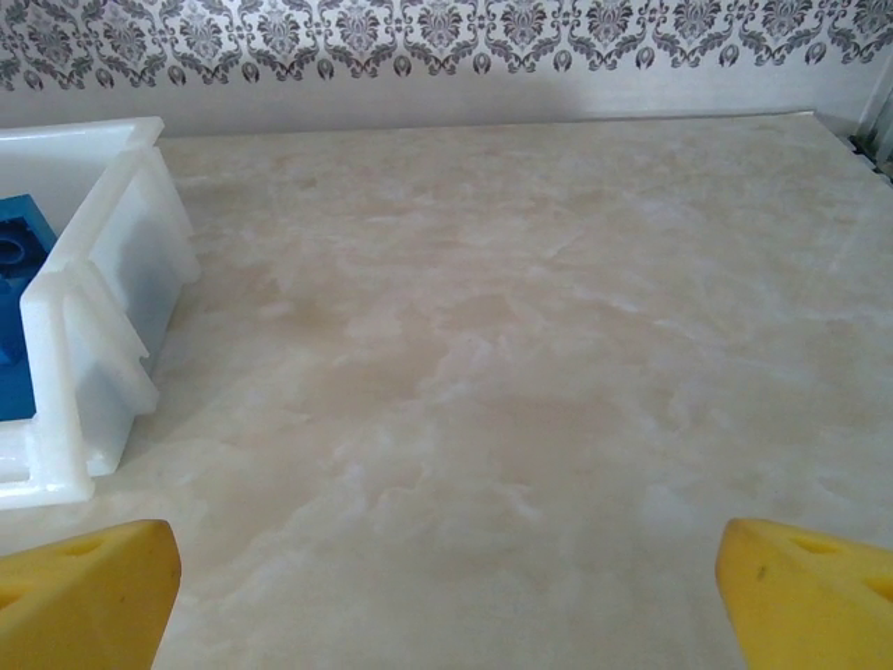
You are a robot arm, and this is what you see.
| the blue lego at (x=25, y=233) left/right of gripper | left |
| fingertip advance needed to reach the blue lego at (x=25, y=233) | 7 inches |
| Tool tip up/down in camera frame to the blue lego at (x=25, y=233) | up |
